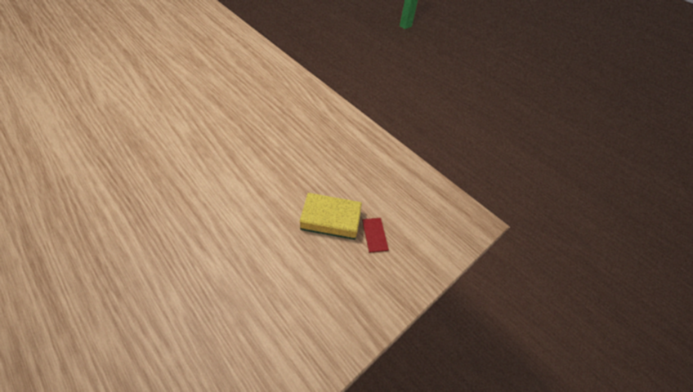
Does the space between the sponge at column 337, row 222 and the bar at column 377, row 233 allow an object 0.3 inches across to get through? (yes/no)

no

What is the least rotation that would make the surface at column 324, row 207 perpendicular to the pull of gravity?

0°

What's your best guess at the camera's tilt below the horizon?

52°

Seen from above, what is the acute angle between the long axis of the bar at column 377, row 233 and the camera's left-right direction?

81°

